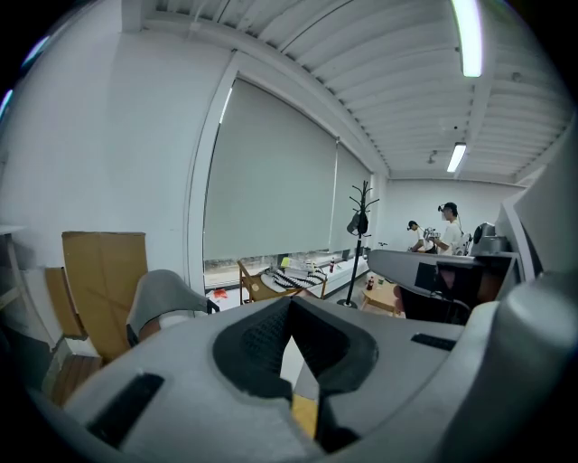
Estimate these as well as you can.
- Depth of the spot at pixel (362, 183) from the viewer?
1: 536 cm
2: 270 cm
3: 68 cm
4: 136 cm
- 2: 270 cm
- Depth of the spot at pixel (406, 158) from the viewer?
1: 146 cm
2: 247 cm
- 2: 247 cm
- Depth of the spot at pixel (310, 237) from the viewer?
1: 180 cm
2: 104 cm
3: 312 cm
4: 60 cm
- 1: 180 cm
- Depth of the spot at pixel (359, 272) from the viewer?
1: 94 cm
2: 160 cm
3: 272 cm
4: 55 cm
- 3: 272 cm
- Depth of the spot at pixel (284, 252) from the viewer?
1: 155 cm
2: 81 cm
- 1: 155 cm
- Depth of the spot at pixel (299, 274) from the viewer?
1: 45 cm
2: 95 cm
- 2: 95 cm
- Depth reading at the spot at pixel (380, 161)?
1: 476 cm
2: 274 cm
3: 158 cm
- 2: 274 cm
